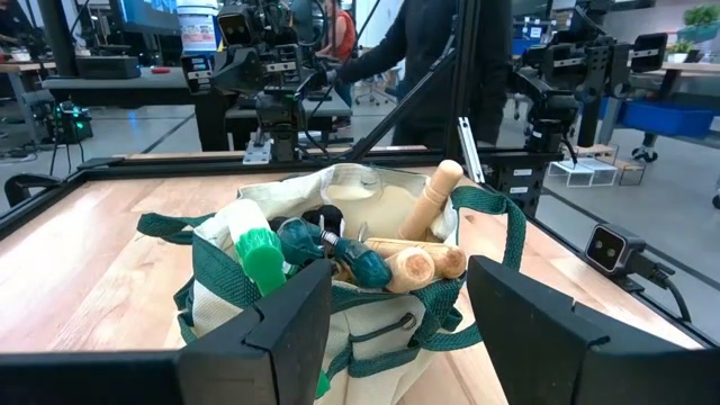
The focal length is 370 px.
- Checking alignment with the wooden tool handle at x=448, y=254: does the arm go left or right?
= right
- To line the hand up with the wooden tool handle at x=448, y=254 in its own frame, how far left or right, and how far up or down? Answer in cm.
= right: 2.9; down: 2.4
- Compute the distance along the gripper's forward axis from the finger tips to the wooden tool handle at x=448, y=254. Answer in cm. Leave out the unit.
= 5.5
